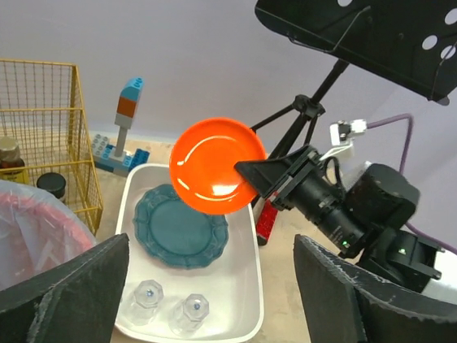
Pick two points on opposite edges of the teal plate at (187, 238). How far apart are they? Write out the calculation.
Real size ≈ 19.6 cm
Edges: (137, 206), (219, 254)
Apparent size = √((219 − 137)² + (254 − 206)²) = 95 px
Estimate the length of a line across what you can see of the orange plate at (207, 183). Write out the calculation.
Real size ≈ 15.0 cm
Edges: (204, 212), (227, 119)
Apparent size = √((227 − 204)² + (212 − 119)²) = 96 px
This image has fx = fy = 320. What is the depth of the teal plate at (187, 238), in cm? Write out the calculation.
Depth = focal length × real size / apparent size = 320 × 19.6 / 95 = 66.0 cm
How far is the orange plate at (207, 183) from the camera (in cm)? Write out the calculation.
Depth = focal length × real size / apparent size = 320 × 15.0 / 96 = 50.0 cm
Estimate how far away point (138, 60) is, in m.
0.677
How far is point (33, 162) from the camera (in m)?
0.653
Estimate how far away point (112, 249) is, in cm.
12.6
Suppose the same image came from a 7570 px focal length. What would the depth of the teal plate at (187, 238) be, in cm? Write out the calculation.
Depth = focal length × real size / apparent size = 7570 × 19.6 / 95 = 1561.8 cm
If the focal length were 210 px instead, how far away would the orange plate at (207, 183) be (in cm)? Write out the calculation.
Depth = focal length × real size / apparent size = 210 × 15.0 / 96 = 32.8 cm
